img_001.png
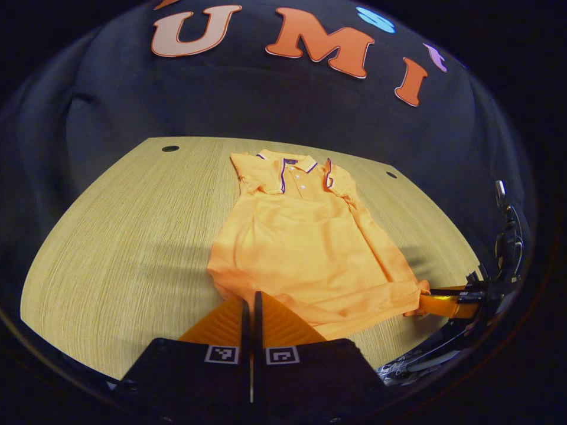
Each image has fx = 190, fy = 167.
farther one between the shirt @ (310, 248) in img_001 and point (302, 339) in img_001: the shirt @ (310, 248) in img_001
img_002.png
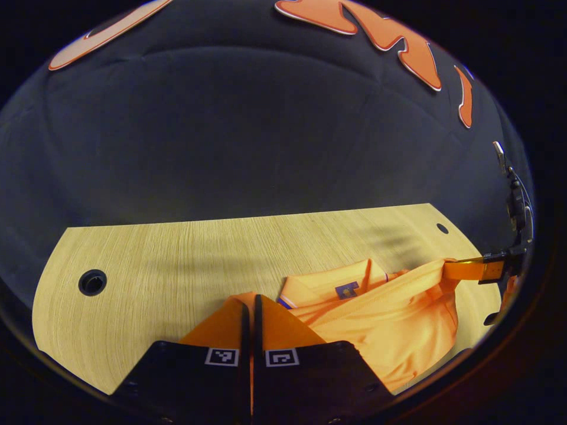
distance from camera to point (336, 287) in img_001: 22 cm
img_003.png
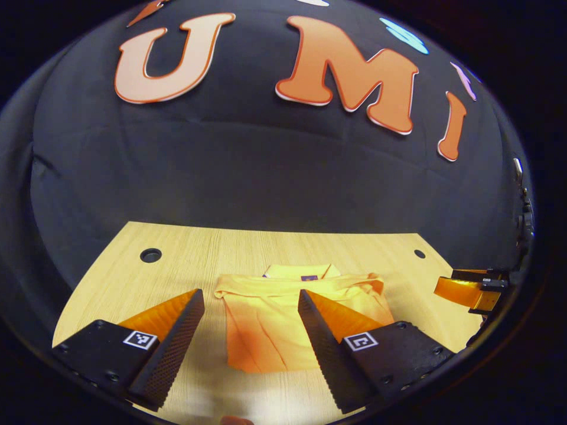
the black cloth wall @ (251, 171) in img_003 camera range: 40 cm
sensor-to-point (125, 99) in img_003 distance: 22 cm
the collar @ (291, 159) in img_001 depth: 52 cm
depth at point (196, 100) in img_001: 46 cm
